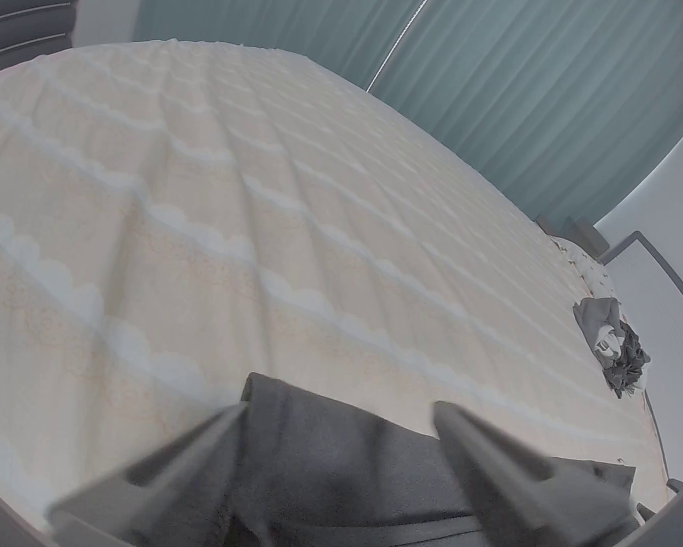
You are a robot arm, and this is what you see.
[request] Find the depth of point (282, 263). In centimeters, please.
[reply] 16.8 cm
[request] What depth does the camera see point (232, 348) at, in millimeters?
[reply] 119 mm
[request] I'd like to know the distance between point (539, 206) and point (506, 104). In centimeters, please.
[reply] 70.7 cm
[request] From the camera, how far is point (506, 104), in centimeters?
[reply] 110.6 cm
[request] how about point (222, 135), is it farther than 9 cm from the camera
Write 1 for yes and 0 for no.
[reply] 1
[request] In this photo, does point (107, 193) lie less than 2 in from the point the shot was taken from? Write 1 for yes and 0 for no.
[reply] 0
